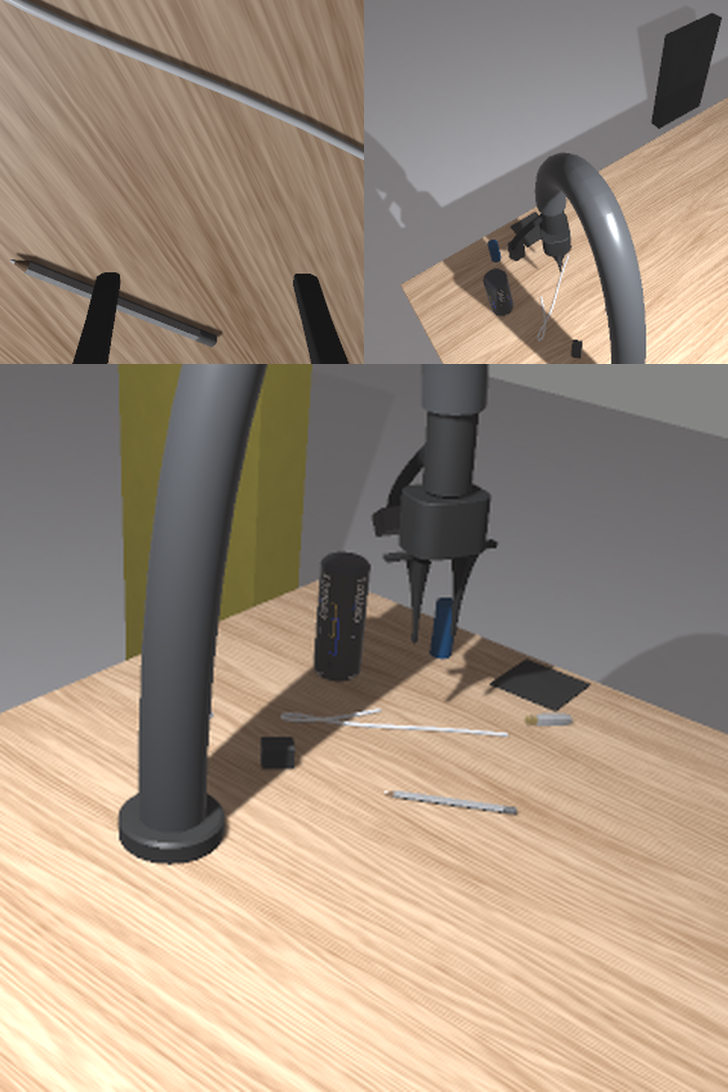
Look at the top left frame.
From where the camera stands, is the surface at (52,316) or the surface at (272,140) closer? The surface at (272,140)
Is it the pencil at pixel (123,302) or the surface at (138,183) that's farther from the camera? The pencil at pixel (123,302)
Now find how far the surface at (52,316) is from the pencil at pixel (123,302). 4.4 cm
Depth reading at the surface at (353,45)? 19.0 cm
Of the two, the surface at (328,258) and the surface at (8,61), which one is farther back? The surface at (328,258)
Camera-to-surface at (78,239) range? 24.3 cm
